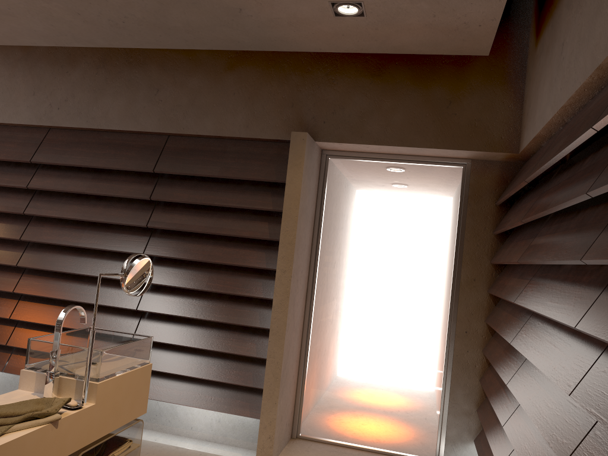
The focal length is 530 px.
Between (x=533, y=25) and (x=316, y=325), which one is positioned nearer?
(x=533, y=25)

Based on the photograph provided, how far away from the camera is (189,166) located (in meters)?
3.57

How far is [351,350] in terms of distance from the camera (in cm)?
358

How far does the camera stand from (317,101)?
3460mm

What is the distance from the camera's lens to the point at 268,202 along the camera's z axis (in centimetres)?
343

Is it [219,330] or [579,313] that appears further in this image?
[219,330]

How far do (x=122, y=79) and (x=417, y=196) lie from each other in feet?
7.38

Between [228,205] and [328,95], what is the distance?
3.19 feet

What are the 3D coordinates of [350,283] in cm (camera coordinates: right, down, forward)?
(32, 38, 361)

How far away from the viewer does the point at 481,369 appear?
3.37 m

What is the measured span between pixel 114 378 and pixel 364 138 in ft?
6.78

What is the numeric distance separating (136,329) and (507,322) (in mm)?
2367

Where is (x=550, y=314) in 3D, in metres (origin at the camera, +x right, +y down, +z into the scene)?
(0.83, 0.29, 1.77)

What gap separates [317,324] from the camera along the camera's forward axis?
364 cm

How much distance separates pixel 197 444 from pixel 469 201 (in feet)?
7.92

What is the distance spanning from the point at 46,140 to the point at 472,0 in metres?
3.10

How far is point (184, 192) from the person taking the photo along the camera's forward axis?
357cm

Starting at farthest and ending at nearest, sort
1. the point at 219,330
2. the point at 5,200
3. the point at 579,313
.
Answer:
the point at 5,200, the point at 219,330, the point at 579,313

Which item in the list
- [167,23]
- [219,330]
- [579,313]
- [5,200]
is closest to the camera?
[579,313]

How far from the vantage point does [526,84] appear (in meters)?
3.13

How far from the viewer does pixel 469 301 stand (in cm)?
341

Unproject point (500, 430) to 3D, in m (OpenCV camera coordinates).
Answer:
(1.01, 1.04, 2.71)

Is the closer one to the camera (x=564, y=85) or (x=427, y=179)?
(x=564, y=85)
